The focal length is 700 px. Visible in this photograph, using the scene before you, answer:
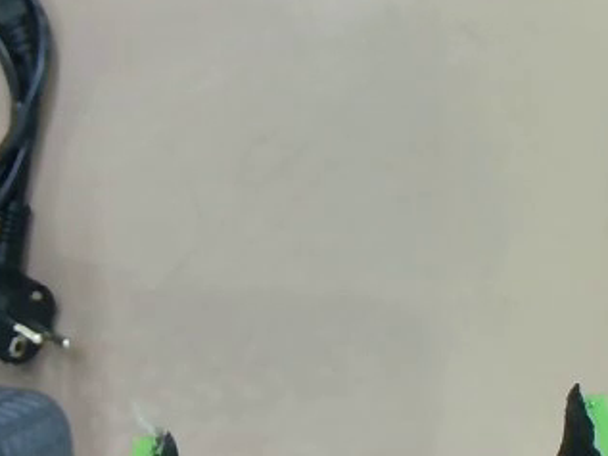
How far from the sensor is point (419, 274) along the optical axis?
0.290 m

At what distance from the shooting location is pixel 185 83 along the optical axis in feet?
0.984

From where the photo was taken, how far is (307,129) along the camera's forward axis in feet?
0.969

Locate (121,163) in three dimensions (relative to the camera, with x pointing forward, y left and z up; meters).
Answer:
(0.301, 0.081, 0.029)

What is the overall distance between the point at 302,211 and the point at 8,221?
0.131 metres

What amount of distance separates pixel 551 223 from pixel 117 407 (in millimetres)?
208

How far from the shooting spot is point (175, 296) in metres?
0.298

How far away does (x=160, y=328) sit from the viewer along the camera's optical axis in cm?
29.8

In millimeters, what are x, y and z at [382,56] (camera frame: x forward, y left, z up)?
(294, -33, 74)

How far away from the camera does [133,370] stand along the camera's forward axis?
0.299 m

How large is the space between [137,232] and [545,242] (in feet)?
0.581

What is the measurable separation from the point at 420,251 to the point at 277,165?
7.1cm

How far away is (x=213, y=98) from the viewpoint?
0.299 m

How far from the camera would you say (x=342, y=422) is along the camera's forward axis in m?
0.291

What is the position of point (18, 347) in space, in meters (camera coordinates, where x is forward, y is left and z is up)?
(0.276, 0.122, -0.049)

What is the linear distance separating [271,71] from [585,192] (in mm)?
146

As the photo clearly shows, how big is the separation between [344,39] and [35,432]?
8.29 inches

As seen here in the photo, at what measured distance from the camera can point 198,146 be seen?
0.299 metres
